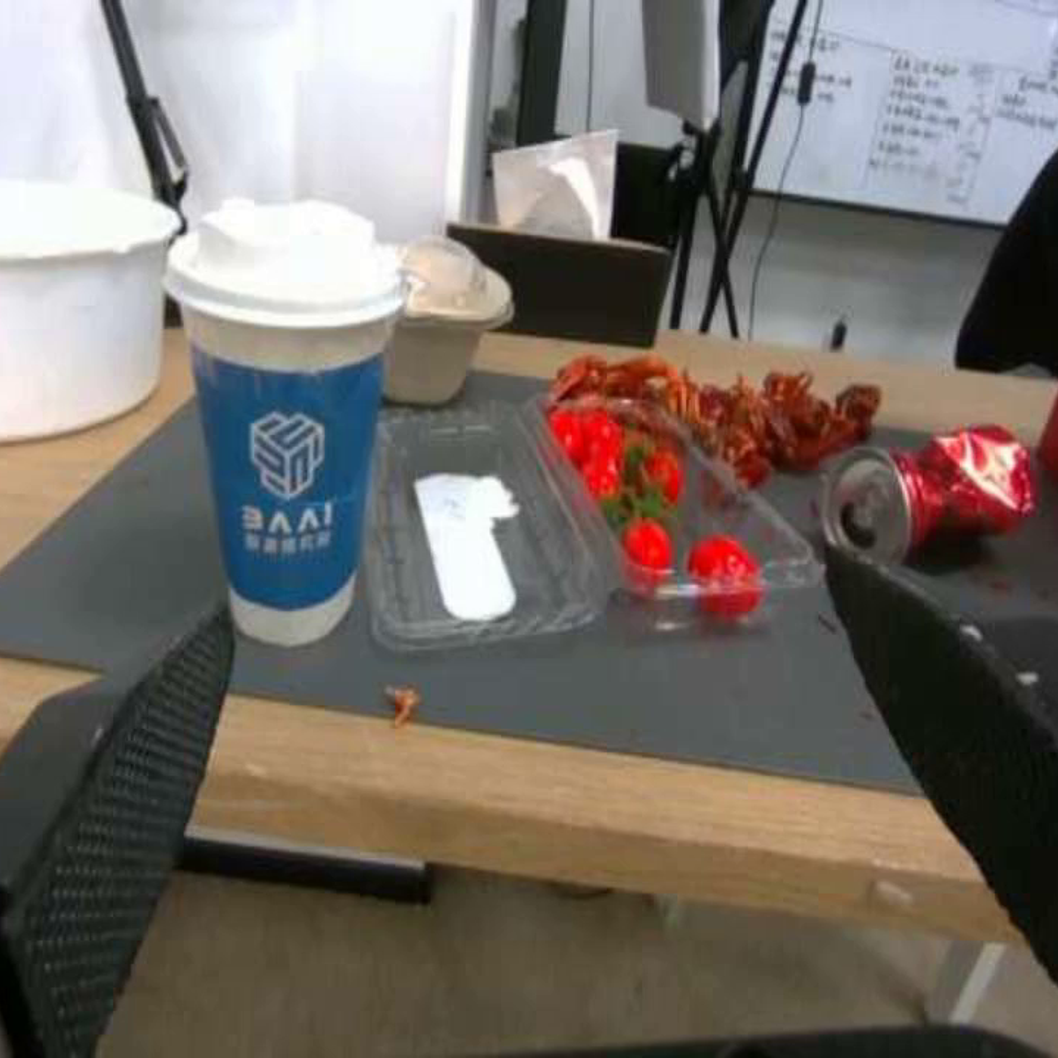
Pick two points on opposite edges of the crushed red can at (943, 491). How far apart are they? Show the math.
Real span ≈ 13.1 cm
Opposite edges: (820, 515), (1032, 475)
Span in the image = √((1032 − 820)² + (515 − 475)²) = 216 px
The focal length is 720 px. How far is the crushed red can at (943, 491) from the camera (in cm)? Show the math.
Depth = focal length × real span ÷ span in the image = 720 × 13.1 ÷ 216 = 43.7 cm
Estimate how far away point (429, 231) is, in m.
0.807
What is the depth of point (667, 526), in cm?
40.2
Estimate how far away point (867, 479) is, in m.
0.402
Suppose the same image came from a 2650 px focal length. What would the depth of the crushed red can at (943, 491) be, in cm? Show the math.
Depth = focal length × real span ÷ span in the image = 2650 × 13.1 ÷ 216 = 160.7 cm
